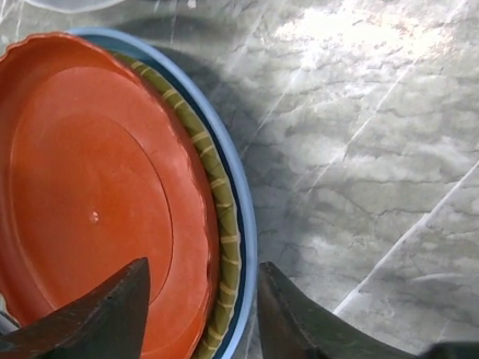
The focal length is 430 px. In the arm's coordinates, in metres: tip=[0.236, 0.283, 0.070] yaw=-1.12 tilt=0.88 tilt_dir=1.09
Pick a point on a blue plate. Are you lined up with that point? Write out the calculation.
Blue plate: pixel (114, 39)
Spot straight below the gripper: (247, 250)
Offset right in the image ≈ -0.066 m
Offset up in the image ≈ 0.086 m
Image right, in the arm's axes = (cos(yaw), sin(yaw)) = (cos(-1.12), sin(-1.12)) = (0.436, -0.900)
Image up, in the arm's axes = (-sin(yaw), cos(yaw)) = (0.900, 0.436)
Move = offset right * image right + offset up * image up = -0.066 * (0.436, -0.900) + 0.086 * (0.900, 0.436) = (0.049, 0.097) m
New position = tip + move = (0.236, 0.283) + (0.049, 0.097) = (0.285, 0.380) m
Distance to move = sqrt(0.049^2 + 0.097^2) = 0.109 m
Lined up (within 0.02 m)? 0.109 >= 0.02, so no
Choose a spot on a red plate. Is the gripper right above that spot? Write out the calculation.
Red plate: pixel (88, 175)
Spot straight below the gripper: (247, 250)
Offset right in the image ≈ -0.090 m
Offset up in the image ≈ 0.025 m
Image right, in the arm's axes = (cos(yaw), sin(yaw)) = (cos(-1.12), sin(-1.12)) = (0.436, -0.900)
Image up, in the arm's axes = (-sin(yaw), cos(yaw)) = (0.900, 0.436)
Move = offset right * image right + offset up * image up = -0.090 * (0.436, -0.900) + 0.025 * (0.900, 0.436) = (-0.017, 0.092) m
New position = tip + move = (0.236, 0.283) + (-0.017, 0.092) = (0.219, 0.375) m
Distance to move = sqrt((-0.017)^2 + 0.092^2) = 0.094 m
Lined up (within 0.02 m)? 0.094 >= 0.02, so no
